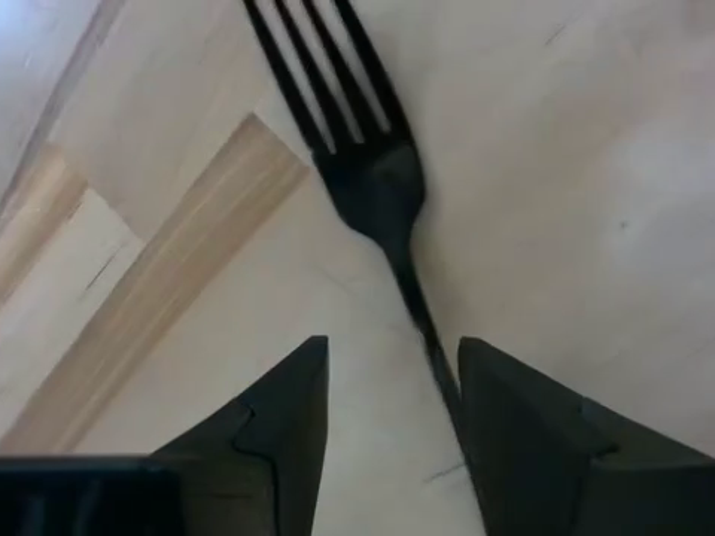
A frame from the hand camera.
> Tell me the distance from the camera to the dark fork at <370, 166>. Tell me briefly.
That's 12.1 cm.
> is the camera less than 4.9 cm away from pixel <341, 164>
No
> Give me the direct distance from pixel <651, 371> to the dark fork at <370, 166>. Tell me briefly.
About 8.6 cm, straight-line.
